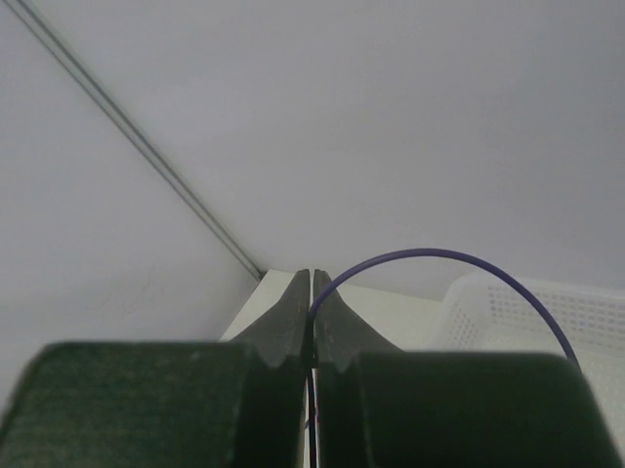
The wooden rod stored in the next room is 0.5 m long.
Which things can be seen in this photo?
A purple cord, dark gripper jaws, a white basket with holes, a pale surface and plain grey walls are in view.
Need to know how much deeper the point at column 14, row 148 is than the point at column 503, row 367.
Approx. 620 mm.
Tell me the distance from the viewpoint to the point at column 478, row 68.
Approx. 369 mm.
Which sits further from the lens, the white perforated basket near column 601, row 319 or the point at column 78, row 248?
The point at column 78, row 248.
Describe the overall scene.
A dark gripper reaches in from the bottom of a dim, mostly grey view, with a slim cord looping from between its jaws over to the right. Beyond it are a pale surface and part of a white container with small holes. Plain grey panels fill the background, with a diagonal strip on the left.
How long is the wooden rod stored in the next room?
The wooden rod is 0.5 m long.
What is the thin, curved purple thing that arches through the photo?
A cord or cable
From the camera's viewpoint, is the point at column 556, row 320 closer in than the point at column 104, row 186? (yes/no)
Yes.
